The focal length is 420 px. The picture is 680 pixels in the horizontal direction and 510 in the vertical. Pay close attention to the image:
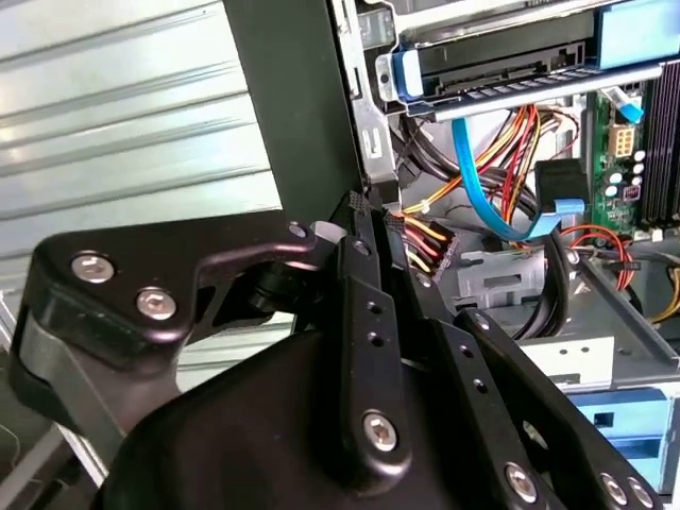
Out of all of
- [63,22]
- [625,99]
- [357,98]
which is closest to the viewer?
[357,98]

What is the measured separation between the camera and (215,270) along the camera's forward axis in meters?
0.087

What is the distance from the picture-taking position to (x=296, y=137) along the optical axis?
0.533ft

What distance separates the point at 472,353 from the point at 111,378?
7.3 cm

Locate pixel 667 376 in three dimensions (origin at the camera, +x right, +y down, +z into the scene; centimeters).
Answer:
(16.8, 6.3, 21.2)

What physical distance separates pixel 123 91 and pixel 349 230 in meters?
0.293

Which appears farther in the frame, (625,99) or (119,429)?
(625,99)

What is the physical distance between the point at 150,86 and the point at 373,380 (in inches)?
13.38

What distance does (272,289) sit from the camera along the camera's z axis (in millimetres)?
108

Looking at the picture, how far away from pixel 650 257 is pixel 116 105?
440mm

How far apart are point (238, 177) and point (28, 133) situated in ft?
0.615

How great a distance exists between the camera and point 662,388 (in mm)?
210

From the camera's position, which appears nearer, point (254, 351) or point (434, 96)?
point (434, 96)

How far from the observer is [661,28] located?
5.84 inches

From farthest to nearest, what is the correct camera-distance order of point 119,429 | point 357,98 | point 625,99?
point 625,99 > point 357,98 > point 119,429

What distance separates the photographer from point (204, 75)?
0.324 metres

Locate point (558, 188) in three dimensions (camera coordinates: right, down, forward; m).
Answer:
(0.066, -0.019, 0.126)

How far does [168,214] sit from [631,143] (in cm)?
36.9

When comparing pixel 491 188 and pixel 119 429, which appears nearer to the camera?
pixel 119 429

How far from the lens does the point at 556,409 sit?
9.3cm

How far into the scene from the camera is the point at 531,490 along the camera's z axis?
0.216 feet

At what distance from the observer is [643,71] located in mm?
161

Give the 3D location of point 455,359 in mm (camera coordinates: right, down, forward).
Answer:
(25, 23, 89)
